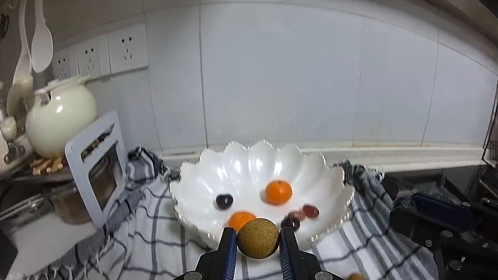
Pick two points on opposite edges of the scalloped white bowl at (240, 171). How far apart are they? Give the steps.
True size ≈ 27.3 cm
Edges: (171, 194), (353, 194)
Size in the image = 353 - 171 = 182 px
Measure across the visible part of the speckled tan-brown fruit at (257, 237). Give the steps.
True size ≈ 2.1 cm
Edges: (257, 218), (257, 258)
Size in the image = 258 - 218 = 40 px
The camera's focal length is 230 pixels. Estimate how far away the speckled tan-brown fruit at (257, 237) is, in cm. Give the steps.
Distance from the camera = focal length × true size / size in the image = 230 × 2.1 / 40 = 12.1 cm
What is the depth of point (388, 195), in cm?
34.8
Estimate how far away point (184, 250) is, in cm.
31.6
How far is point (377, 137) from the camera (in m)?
0.527
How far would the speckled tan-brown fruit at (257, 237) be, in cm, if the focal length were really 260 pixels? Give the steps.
Distance from the camera = focal length × true size / size in the image = 260 × 2.1 / 40 = 13.7 cm
